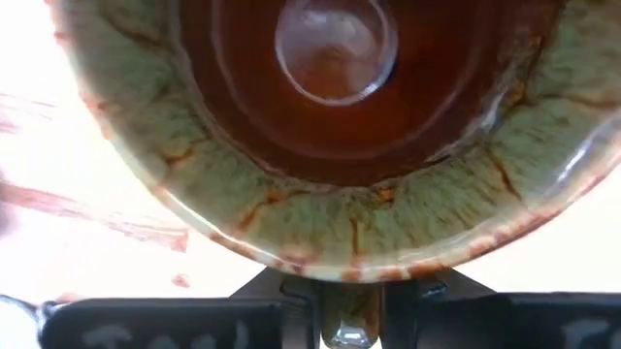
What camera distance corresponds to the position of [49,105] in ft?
1.194

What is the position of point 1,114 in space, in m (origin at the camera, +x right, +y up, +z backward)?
(-0.374, 0.074, -0.377)

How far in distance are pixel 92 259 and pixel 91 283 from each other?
0.110 feet

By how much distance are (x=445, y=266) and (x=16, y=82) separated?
1.636 ft

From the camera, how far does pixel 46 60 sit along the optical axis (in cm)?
35.5

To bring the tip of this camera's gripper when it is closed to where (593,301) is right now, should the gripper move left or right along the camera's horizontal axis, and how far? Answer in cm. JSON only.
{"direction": "right", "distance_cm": 2.1}

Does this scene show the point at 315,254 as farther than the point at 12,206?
No

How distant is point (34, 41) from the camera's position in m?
0.354

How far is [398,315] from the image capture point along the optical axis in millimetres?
69

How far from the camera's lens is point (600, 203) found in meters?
0.288

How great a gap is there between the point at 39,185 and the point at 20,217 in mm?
55

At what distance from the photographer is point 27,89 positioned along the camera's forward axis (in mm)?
366

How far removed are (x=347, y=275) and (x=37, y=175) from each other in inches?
18.49

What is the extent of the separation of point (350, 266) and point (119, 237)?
1.307 ft

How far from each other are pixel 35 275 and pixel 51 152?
16.9 centimetres

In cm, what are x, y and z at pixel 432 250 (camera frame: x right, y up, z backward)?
(2.3, -1.5, -6.1)

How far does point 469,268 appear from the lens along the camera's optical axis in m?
0.316

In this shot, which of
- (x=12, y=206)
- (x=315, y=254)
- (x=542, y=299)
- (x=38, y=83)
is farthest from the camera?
(x=12, y=206)

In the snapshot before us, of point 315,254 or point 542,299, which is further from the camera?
point 315,254

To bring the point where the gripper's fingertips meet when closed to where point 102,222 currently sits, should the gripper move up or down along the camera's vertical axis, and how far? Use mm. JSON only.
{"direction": "down", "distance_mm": 38}

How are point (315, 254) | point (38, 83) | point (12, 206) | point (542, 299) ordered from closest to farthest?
point (542, 299) → point (315, 254) → point (38, 83) → point (12, 206)

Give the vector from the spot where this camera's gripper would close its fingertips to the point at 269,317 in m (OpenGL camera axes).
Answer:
(-0.015, 0.003, 0.074)

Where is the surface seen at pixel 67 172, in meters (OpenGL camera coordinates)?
(-0.293, 0.004, -0.374)

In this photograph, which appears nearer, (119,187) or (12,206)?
(119,187)

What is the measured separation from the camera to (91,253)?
0.386m

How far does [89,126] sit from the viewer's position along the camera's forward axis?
1.178ft

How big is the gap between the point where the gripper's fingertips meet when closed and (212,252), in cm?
28.6
